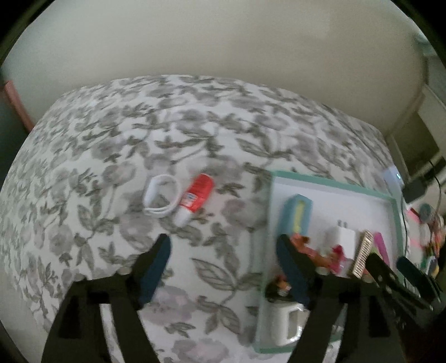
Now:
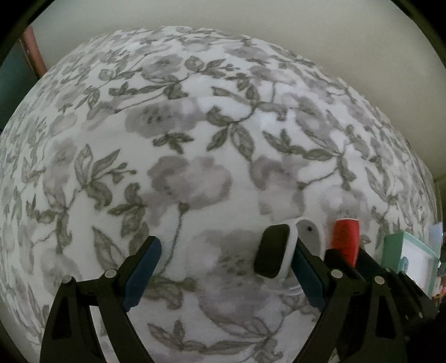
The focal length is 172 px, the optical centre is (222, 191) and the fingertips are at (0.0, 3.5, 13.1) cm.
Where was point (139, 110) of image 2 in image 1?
[97, 146]
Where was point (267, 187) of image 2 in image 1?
[152, 168]
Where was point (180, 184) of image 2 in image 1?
[114, 176]
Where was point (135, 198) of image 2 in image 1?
[96, 186]
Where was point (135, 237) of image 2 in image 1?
[96, 203]
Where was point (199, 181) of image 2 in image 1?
[122, 172]
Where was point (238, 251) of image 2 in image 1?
[137, 200]
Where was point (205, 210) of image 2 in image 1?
[124, 184]
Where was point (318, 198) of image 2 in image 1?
[185, 166]
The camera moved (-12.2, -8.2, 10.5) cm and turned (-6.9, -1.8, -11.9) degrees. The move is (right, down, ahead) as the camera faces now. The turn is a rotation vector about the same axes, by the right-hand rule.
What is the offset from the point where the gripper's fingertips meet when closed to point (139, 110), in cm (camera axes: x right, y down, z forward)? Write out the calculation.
Same point in image 1: (97, 146)
Lens distortion: too large to triangulate
Depth ≈ 14.1 cm
Right of the camera ≈ -8.1 cm
Down from the camera ≈ -8.0 cm
From the fingertips = (right, down, depth) − fingertips = (-8.1, -8.0, 14.1) − (0.0, 3.5, 13.1) = (-8.1, -11.5, 1.0) cm
Between the fingers? no
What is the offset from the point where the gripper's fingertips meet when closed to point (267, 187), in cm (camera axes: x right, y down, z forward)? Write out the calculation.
Same point in image 1: (152, 168)
Lens distortion: too large to triangulate
Depth ≈ 13.6 cm
Right of the camera = (x − centre x) × depth / focal length = (267 − 222) × 13.6 / 172 = 3.6 cm
Down from the camera = (y − centre y) × depth / focal length = (187 − 191) × 13.6 / 172 = -0.3 cm
From the fingertips = (right, down, depth) − fingertips = (3.6, -0.3, 13.6) − (0.0, 3.5, 13.1) = (3.6, -3.8, 0.5) cm
Between the fingers? no
